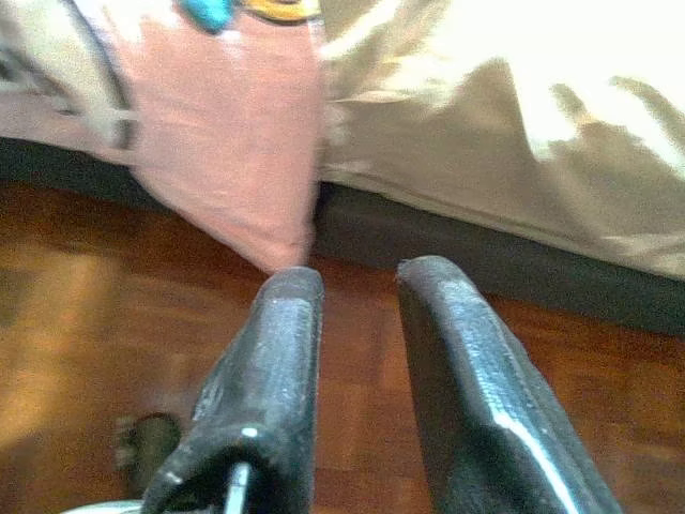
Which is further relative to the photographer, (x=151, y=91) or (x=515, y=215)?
(x=515, y=215)

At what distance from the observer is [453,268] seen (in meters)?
0.086

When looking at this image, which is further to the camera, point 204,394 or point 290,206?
point 290,206

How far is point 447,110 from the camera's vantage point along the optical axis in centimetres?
36.7

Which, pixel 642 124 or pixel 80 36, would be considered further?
pixel 642 124

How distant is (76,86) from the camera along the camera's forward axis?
0.317m

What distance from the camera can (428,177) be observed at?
0.430 m

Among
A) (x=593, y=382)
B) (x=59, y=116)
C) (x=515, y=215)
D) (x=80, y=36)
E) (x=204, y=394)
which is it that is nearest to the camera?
(x=204, y=394)

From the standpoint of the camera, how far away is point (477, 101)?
0.363 meters

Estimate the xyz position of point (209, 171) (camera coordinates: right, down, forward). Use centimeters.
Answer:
(-11.6, -7.2, 38.2)

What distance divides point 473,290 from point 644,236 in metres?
0.468

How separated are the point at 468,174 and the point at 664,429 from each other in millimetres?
814

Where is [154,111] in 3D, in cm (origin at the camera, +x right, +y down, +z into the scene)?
(-14.6, -11.1, 33.7)

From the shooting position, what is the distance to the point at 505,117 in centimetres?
37.1

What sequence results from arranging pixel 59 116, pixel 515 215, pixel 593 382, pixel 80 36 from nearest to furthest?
pixel 80 36, pixel 59 116, pixel 515 215, pixel 593 382

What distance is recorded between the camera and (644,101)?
1.252 feet

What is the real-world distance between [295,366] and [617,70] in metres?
0.457

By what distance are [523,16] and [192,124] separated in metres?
0.299

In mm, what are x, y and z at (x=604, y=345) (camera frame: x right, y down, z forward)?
(535, 188, 849)

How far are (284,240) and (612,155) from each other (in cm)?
31.9

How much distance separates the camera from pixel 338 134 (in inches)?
15.48

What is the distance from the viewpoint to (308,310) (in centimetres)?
7.3

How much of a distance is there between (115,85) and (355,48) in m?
0.187
